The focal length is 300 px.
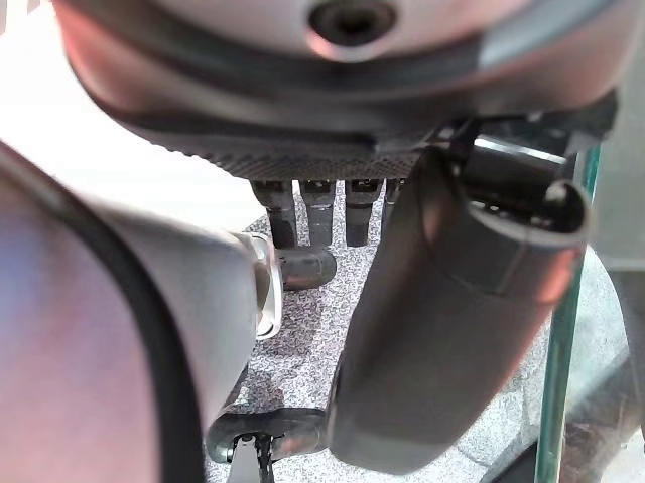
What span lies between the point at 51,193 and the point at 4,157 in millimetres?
16

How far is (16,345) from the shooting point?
63mm

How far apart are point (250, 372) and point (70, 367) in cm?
52.4

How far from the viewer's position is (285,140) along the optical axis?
6.2cm

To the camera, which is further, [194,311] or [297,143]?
[194,311]

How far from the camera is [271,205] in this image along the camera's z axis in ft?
0.438

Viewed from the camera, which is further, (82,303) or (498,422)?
(498,422)

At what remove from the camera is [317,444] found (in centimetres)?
50.5

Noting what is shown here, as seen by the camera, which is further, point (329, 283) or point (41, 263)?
point (329, 283)

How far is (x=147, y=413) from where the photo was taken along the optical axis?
3.20 inches

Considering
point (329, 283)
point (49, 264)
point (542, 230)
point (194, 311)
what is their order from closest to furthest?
1. point (542, 230)
2. point (49, 264)
3. point (194, 311)
4. point (329, 283)

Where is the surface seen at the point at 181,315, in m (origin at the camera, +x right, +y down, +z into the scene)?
(-0.050, 0.021, 0.099)

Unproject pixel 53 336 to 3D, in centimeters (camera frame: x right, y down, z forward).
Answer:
(-6.4, 1.9, 6.8)

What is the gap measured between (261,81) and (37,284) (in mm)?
69

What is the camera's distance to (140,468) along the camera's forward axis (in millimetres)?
78

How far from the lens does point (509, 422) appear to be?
615 mm

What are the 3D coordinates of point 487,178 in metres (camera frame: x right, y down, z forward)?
(0.026, -0.013, 0.054)

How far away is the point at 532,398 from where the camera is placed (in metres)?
0.623

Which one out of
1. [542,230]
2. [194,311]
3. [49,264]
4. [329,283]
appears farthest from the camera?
[329,283]

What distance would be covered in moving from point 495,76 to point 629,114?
219 mm

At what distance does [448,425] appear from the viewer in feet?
0.247

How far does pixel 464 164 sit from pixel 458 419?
59 mm

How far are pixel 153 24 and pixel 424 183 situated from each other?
1.99 inches
